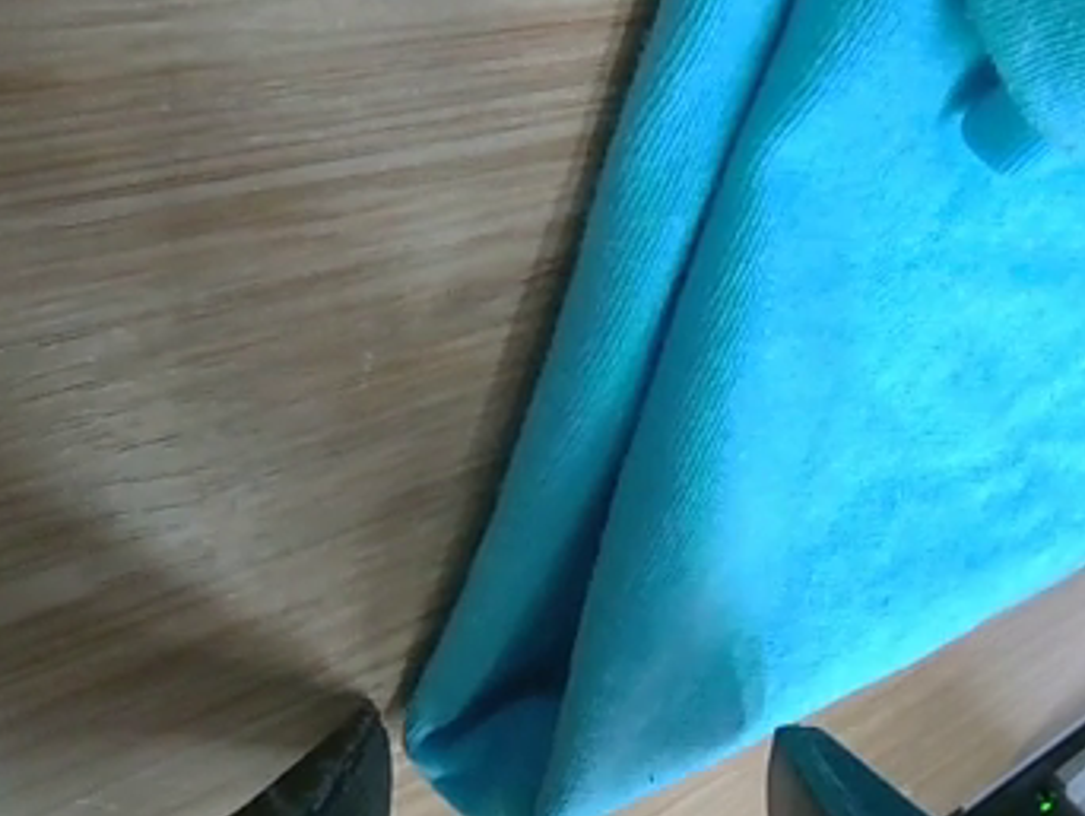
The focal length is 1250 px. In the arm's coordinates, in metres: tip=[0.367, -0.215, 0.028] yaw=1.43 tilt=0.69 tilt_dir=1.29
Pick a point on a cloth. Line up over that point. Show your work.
Cloth: at (1029, 115)
Going straight down, the gripper lands at: (584, 727)
Offset right in the image ≈ 0.044 m
Offset up in the image ≈ 0.068 m
Image right, in the arm's axes = (cos(yaw), sin(yaw)) = (cos(1.43), sin(1.43)) = (0.140, 0.990)
Image up, in the arm's axes = (-sin(yaw), cos(yaw)) = (-0.990, 0.140)
Move = offset right × image right + offset up × image up = 0.044 × (0.140, 0.990) + 0.068 × (-0.990, 0.140) = (-0.061, 0.053) m
New position = tip + move = (0.367, -0.215) + (-0.061, 0.053) = (0.306, -0.162) m
Length of the move = √((-0.061)² + 0.053²) = 0.081 m
Lined up to begin with (within 0.02 m)? 0.081 ≥ 0.02, so no
